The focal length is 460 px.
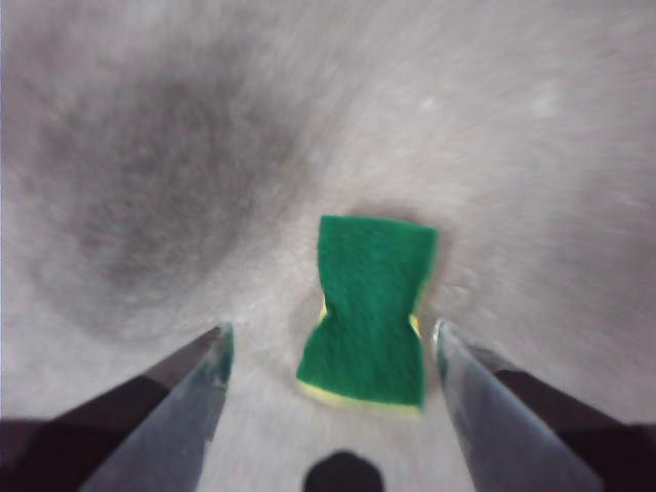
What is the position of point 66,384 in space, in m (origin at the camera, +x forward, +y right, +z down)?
(0.289, -0.168, 0.087)

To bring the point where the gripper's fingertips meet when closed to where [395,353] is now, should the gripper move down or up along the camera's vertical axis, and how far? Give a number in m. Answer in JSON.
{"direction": "down", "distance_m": 0.031}

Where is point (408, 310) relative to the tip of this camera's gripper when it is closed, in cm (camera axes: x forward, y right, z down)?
(11.5, 3.9, 0.9)

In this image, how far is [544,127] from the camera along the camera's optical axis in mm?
299

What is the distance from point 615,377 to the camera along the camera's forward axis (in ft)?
0.835

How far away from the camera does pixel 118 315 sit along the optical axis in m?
0.296

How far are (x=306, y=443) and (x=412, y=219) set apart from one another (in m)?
0.147

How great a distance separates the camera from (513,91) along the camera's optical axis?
309mm

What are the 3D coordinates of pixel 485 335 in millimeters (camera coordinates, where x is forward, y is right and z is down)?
(269, 86, 53)

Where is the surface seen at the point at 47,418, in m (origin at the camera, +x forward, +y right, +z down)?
(0.285, -0.177, 0.107)

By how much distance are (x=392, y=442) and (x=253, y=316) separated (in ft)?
0.357

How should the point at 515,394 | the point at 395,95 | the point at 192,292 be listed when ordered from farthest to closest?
the point at 395,95
the point at 192,292
the point at 515,394

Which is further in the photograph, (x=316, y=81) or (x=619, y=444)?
(x=316, y=81)

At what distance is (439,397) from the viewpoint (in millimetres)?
263

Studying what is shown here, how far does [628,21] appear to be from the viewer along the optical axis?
315 millimetres

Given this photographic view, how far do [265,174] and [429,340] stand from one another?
5.93 inches

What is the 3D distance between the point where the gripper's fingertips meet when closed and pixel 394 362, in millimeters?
116

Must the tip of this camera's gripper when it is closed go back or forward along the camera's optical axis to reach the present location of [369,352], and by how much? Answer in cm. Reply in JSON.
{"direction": "forward", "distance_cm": 10.9}

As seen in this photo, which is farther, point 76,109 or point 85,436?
point 76,109

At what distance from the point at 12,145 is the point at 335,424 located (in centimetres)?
30.4

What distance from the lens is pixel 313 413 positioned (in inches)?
10.54

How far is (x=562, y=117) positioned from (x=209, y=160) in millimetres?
235

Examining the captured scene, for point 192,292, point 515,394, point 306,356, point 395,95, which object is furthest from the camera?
point 395,95

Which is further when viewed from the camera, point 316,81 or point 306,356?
point 316,81

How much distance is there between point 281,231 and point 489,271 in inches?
5.18

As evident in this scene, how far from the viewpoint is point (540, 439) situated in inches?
3.18

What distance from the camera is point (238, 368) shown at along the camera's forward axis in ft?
0.914
